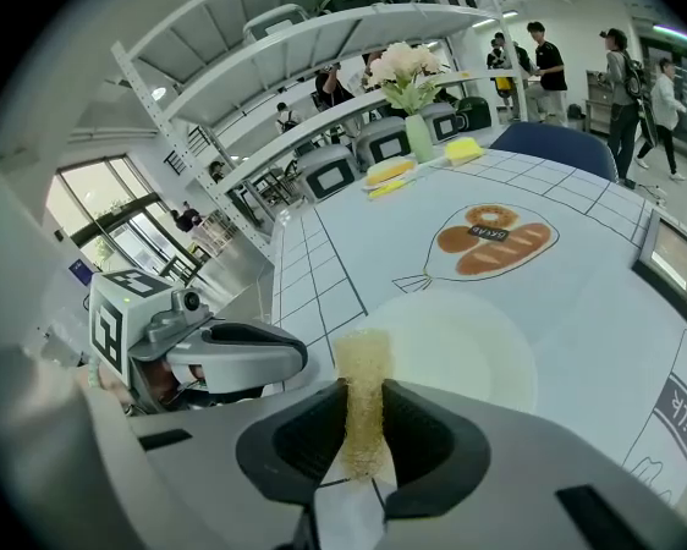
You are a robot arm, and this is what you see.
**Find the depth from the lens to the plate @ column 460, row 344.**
4.7 inches

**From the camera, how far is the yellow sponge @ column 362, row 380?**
3.8 inches

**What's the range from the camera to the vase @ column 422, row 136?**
15.2 inches

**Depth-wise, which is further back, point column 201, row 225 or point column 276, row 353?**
Point column 201, row 225

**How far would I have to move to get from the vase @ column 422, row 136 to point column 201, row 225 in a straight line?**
192.5 inches

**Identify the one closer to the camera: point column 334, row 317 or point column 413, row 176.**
Point column 334, row 317

